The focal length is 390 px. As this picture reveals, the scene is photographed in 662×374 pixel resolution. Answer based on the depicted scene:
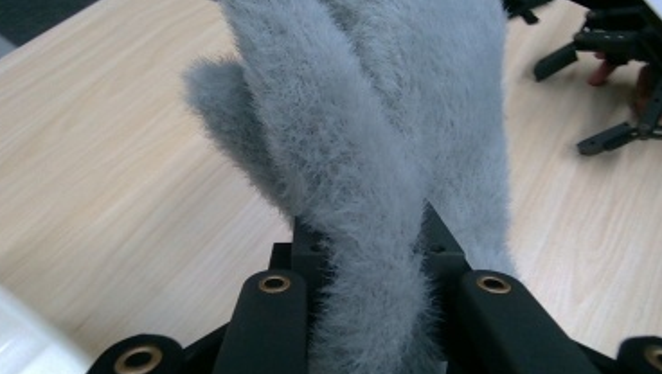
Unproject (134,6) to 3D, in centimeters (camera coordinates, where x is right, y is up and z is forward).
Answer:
(-20.9, 19.2, 41.4)

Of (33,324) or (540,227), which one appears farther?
(540,227)

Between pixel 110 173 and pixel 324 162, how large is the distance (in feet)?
0.95

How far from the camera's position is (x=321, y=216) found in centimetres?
8.6

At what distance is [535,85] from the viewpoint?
0.40 meters

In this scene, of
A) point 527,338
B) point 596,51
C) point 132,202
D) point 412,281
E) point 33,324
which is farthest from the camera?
point 596,51

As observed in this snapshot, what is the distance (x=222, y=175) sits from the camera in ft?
1.05

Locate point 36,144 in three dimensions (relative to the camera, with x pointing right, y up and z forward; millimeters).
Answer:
(-246, 35, 322)

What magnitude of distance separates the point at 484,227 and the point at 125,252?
259 millimetres

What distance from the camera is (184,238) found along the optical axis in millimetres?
292

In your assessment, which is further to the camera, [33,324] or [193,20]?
[193,20]

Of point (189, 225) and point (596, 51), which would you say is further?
point (596, 51)

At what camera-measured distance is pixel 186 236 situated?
11.51 inches

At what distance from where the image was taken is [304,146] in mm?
85

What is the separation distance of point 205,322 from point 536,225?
268 mm

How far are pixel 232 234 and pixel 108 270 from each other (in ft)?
0.30

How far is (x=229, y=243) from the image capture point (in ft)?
0.96

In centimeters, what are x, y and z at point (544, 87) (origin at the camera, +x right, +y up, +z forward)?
(21.7, 10.1, 40.1)

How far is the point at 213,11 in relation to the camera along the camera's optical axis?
0.42 metres

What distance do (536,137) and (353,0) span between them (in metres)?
0.32

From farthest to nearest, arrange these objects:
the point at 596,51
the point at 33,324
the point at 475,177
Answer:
1. the point at 596,51
2. the point at 33,324
3. the point at 475,177

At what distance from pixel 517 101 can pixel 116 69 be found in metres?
0.39

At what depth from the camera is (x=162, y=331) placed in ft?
0.85
